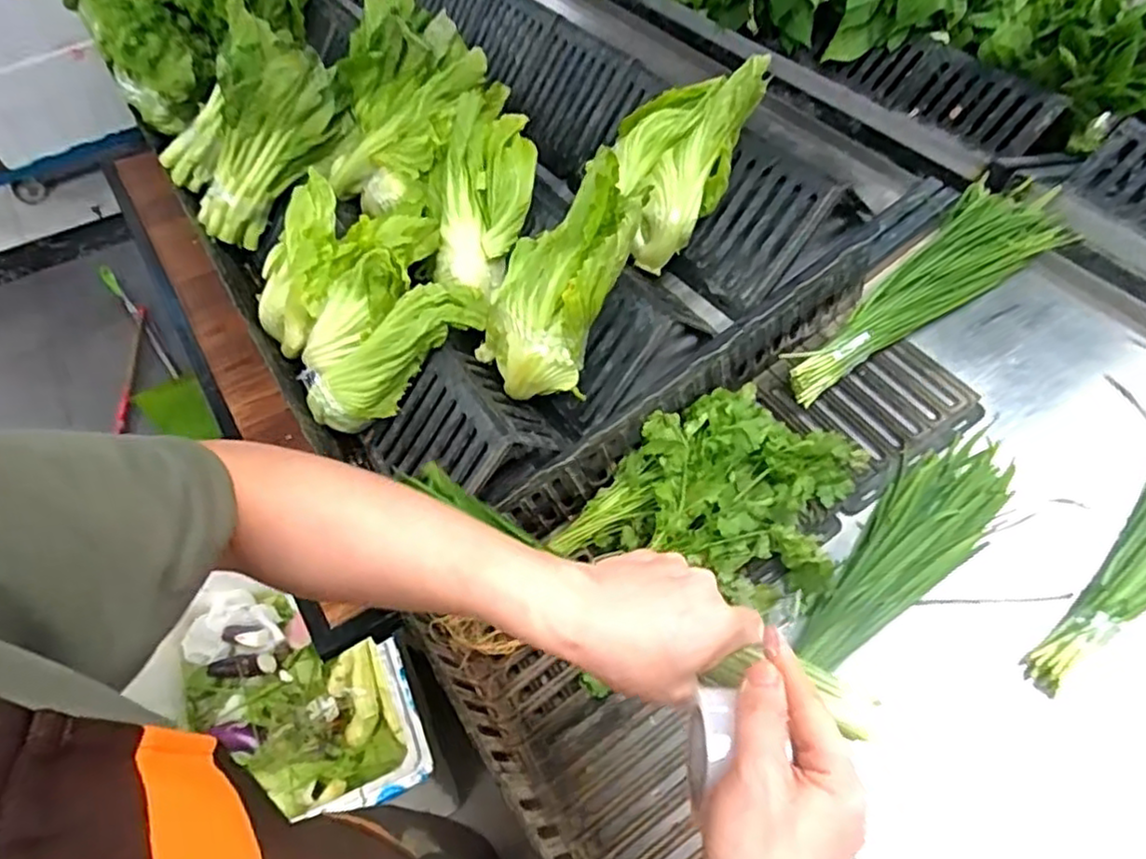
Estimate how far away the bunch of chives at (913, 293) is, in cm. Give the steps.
Opposite edges: (787, 358), (1060, 190)
True size ~ 33.0 cm
Size in pixels = sqrt((1060 - 787)**2 + (358 - 190)**2) = 321 px
Focal length ~ 690 px
Distance = focal length * true size / size in pixels = 690 * 33.0 / 321 = 70.9 cm
